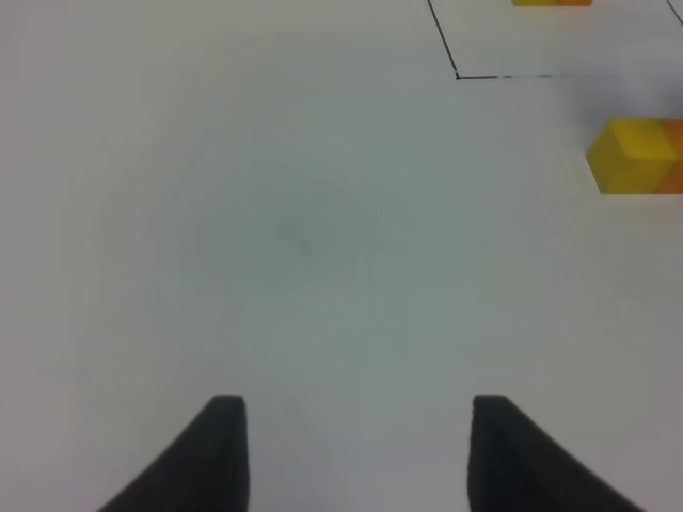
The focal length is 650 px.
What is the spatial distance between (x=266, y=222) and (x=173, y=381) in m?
0.12

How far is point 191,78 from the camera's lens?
1.668 feet

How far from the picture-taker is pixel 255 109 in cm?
49.6

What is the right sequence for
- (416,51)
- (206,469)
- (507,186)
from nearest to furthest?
(206,469), (507,186), (416,51)

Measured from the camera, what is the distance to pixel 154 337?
37.4 centimetres

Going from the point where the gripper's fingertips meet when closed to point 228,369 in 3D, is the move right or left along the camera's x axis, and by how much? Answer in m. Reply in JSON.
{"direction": "left", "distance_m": 0.070}

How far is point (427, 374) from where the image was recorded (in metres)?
0.38

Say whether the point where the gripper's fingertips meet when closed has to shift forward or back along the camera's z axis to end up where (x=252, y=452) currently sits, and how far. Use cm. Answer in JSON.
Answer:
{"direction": "forward", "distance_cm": 21.5}

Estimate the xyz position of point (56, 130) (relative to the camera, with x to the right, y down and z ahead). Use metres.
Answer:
(-0.206, -0.092, 0.462)

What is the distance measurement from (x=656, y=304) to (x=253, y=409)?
0.27 metres

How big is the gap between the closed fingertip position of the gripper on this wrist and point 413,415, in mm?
246

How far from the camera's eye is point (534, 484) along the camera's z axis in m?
0.09

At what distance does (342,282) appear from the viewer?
41.0 centimetres

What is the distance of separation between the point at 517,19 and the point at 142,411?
1.546 ft

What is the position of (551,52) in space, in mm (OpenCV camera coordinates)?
(179, -182, 572)

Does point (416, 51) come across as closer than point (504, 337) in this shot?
No

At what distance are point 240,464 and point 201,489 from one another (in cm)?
2.4

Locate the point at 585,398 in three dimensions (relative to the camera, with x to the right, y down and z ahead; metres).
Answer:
(0.138, 0.080, 0.378)

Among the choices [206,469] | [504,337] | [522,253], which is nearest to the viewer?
[206,469]

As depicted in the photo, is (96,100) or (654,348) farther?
(96,100)

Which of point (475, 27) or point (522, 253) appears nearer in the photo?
point (522, 253)

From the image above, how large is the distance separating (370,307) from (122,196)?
18.2 centimetres

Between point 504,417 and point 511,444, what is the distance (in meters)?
0.01

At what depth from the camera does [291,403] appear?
358 mm

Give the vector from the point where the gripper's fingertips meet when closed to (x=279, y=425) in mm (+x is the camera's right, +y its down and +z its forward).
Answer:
(-40, 59, 226)

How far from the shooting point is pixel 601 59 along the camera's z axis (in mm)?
574

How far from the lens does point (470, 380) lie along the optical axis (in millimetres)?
378
